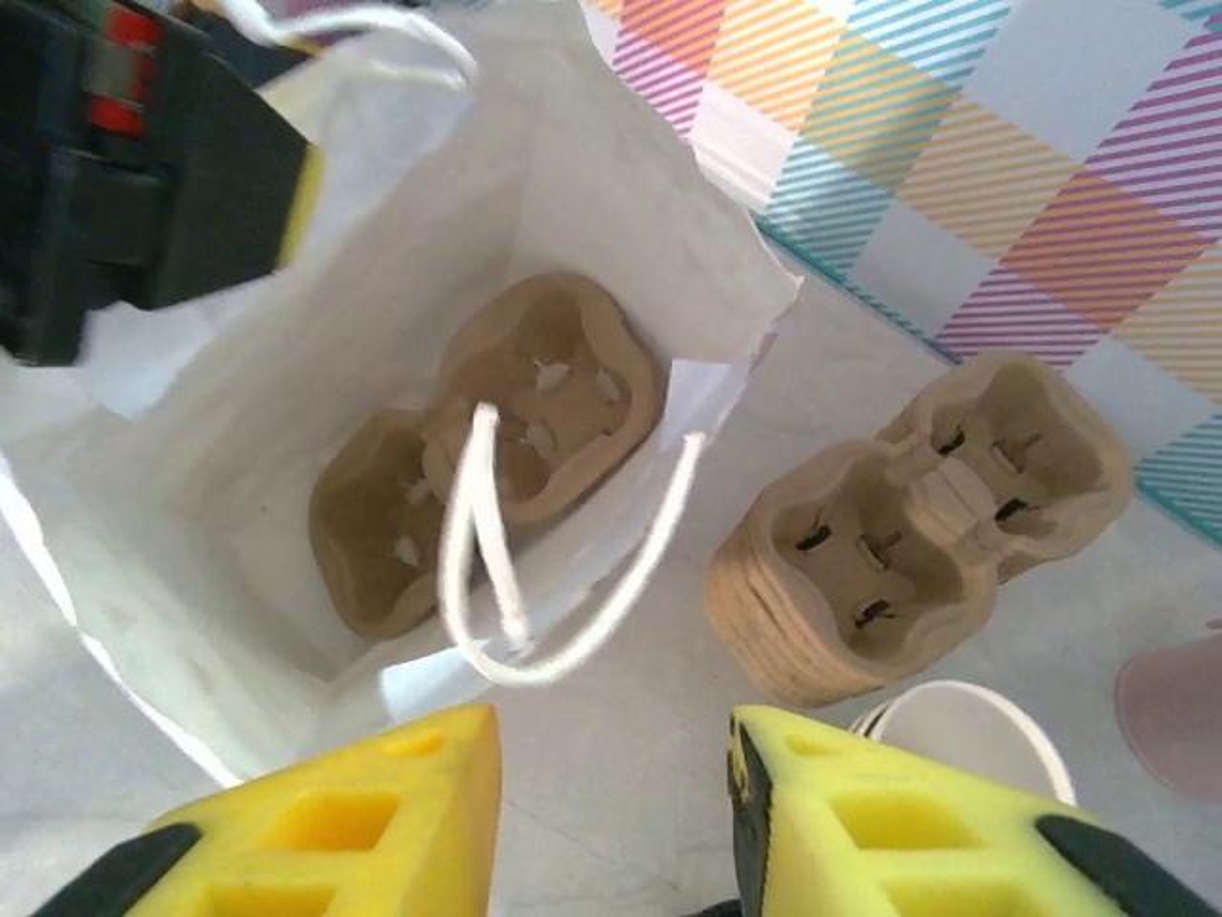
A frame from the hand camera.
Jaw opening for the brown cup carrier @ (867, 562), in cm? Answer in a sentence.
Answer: The span of the brown cup carrier @ (867, 562) from edge to edge is 10.2cm.
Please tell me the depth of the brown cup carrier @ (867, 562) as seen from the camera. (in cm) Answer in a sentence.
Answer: The range from the camera to the brown cup carrier @ (867, 562) is 39.0cm.
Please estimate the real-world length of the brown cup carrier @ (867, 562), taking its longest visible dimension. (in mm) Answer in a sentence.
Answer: The overall length of the brown cup carrier @ (867, 562) works out to 231mm.
